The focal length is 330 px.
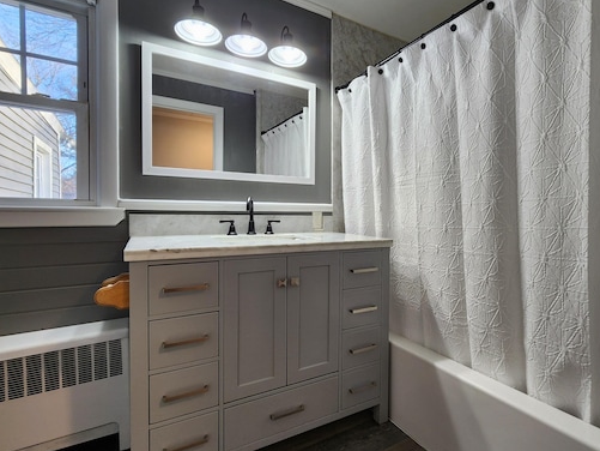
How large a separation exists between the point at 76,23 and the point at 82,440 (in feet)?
6.15

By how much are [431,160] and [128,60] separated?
61.6 inches

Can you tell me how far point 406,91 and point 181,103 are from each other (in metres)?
1.20

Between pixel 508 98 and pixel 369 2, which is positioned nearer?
pixel 508 98

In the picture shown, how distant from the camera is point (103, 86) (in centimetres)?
161

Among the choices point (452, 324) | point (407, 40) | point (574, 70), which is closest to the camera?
point (574, 70)

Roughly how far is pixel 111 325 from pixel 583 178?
1937 millimetres

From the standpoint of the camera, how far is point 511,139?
1.16 meters

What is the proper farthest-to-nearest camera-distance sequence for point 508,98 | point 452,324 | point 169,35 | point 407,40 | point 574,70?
point 407,40 → point 169,35 → point 452,324 → point 508,98 → point 574,70

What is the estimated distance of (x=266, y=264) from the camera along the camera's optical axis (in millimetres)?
1302

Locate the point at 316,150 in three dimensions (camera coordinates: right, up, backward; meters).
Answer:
(0.12, 0.49, -2.14)

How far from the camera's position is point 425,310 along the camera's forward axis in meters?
1.55

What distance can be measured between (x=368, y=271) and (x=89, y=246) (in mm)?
1311

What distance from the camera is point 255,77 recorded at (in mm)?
1948

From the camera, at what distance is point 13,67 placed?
5.04 feet

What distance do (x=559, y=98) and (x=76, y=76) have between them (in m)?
2.02

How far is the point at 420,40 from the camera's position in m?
1.53

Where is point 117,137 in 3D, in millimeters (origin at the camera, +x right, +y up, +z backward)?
(-869, 426, -1650)

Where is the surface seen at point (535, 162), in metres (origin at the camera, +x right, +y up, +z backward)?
(0.82, 0.22, -1.06)

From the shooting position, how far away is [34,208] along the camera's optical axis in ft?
4.89

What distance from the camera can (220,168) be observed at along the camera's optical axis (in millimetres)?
1867

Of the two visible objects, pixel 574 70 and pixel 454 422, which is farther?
pixel 454 422
